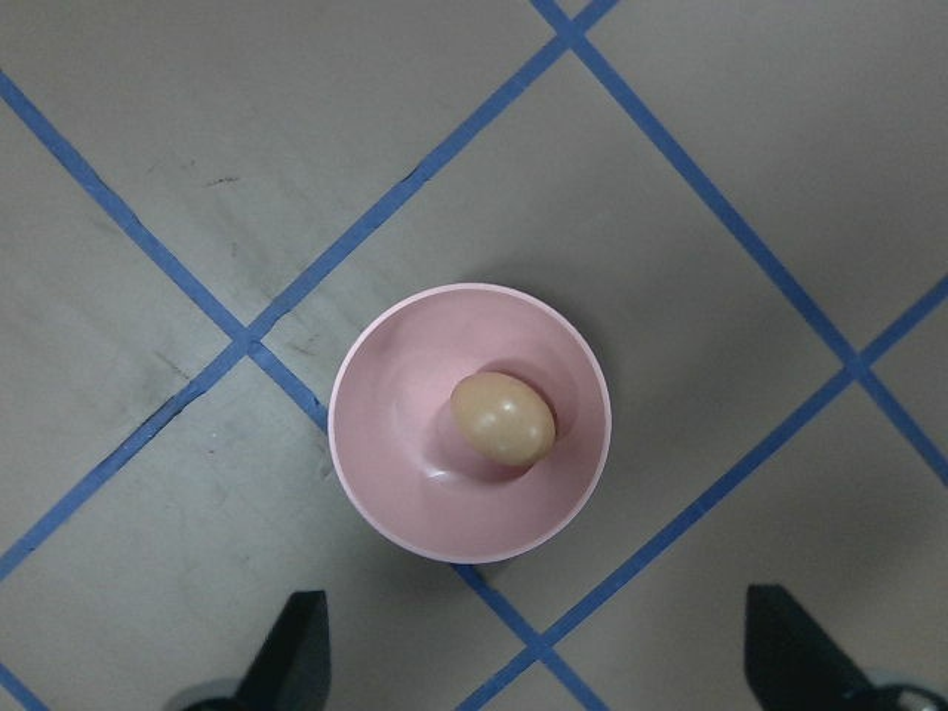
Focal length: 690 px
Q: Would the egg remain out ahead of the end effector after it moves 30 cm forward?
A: no
